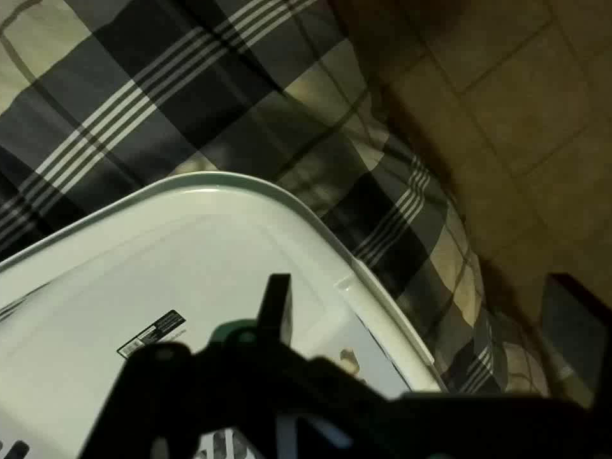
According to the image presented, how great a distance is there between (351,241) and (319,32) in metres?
0.251

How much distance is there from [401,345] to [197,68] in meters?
0.352

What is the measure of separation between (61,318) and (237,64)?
0.393m

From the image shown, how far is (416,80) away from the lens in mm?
1197

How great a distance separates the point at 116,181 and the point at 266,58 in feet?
0.713

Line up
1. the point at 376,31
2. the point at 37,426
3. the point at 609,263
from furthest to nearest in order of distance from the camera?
the point at 609,263
the point at 376,31
the point at 37,426

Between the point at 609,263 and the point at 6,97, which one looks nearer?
the point at 6,97

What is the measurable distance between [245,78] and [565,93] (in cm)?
106.3

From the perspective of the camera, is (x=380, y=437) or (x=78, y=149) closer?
(x=380, y=437)

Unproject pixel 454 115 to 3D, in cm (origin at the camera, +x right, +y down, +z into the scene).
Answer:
(39.9, -30.7, 123.5)

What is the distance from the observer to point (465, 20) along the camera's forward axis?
1148mm

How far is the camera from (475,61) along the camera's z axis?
118.5 cm

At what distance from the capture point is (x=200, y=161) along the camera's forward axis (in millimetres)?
537

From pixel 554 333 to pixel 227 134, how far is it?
1.434 ft

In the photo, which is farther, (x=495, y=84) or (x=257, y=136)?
(x=495, y=84)

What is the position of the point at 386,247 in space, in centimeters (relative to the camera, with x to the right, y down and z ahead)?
(10.6, 2.3, 61.3)

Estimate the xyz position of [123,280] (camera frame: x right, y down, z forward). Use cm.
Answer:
(-22.7, 6.4, 59.8)

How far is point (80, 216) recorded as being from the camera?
553 millimetres

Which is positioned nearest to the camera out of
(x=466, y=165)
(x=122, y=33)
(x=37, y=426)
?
(x=122, y=33)

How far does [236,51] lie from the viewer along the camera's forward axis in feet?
1.665

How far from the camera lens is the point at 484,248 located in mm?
1392

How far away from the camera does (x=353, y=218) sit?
58.9cm

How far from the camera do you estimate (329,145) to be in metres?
0.557
